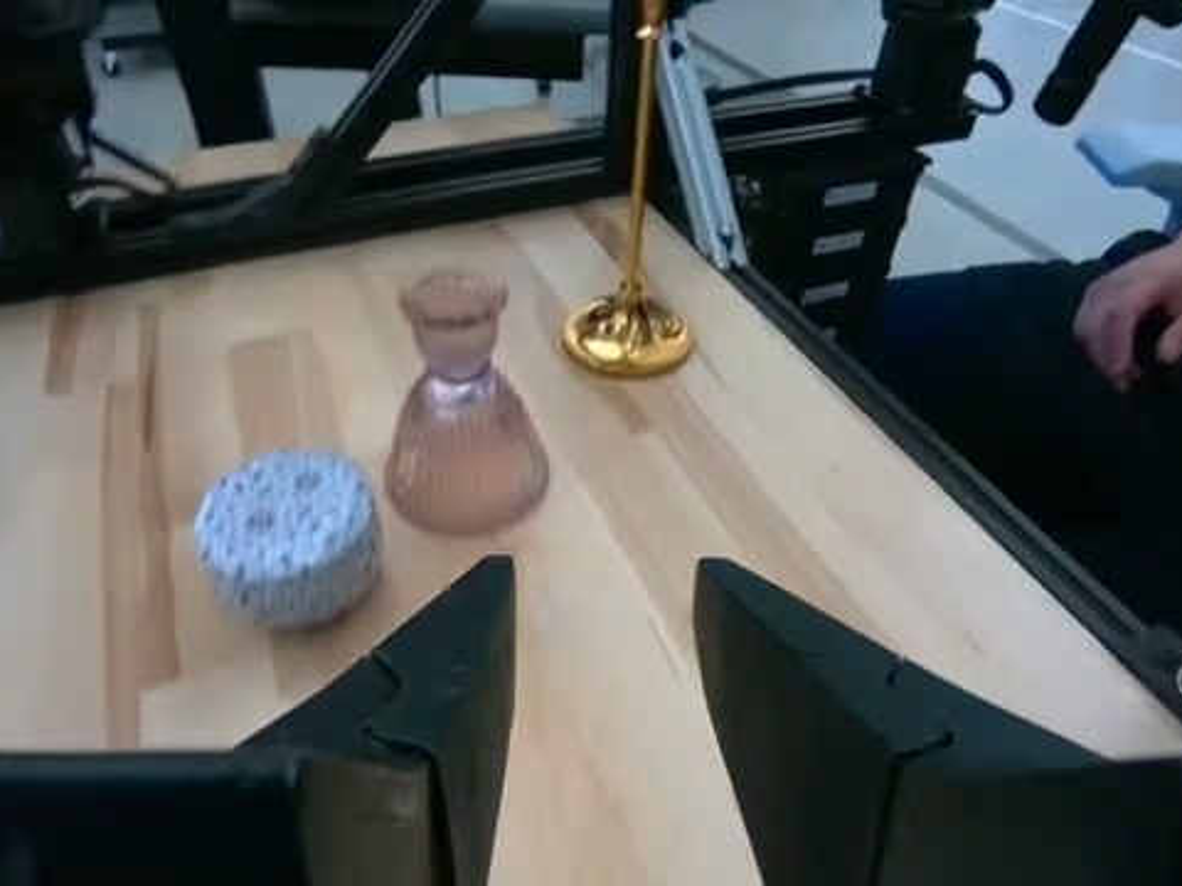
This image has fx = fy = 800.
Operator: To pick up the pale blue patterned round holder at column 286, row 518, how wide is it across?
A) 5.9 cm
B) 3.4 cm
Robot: A) 5.9 cm
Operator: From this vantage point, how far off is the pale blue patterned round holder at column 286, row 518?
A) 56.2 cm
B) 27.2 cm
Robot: B) 27.2 cm
